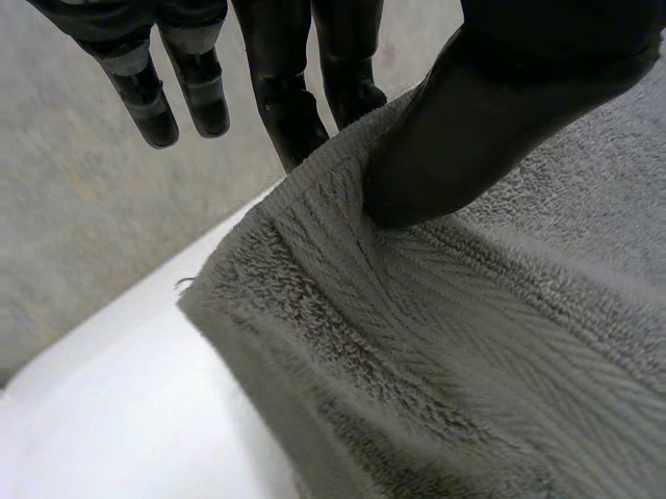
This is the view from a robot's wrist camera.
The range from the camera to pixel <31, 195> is 51.9 cm.
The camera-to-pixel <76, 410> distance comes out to 39.7 cm.
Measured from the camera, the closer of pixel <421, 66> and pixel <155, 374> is pixel <155, 374>.
